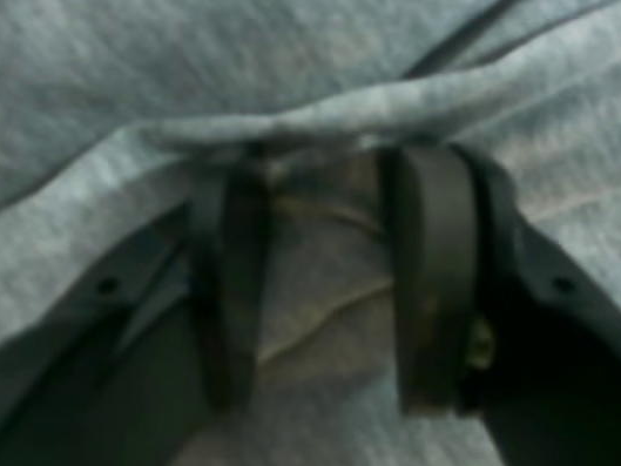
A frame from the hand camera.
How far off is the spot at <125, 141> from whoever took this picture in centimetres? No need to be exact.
roughly 11 centimetres

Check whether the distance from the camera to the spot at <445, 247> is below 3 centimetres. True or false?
false

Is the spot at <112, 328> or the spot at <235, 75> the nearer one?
the spot at <112, 328>

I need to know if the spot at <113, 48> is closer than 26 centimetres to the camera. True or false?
true

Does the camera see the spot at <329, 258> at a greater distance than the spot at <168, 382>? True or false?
true

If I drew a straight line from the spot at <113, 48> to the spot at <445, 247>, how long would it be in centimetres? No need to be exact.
roughly 6 centimetres

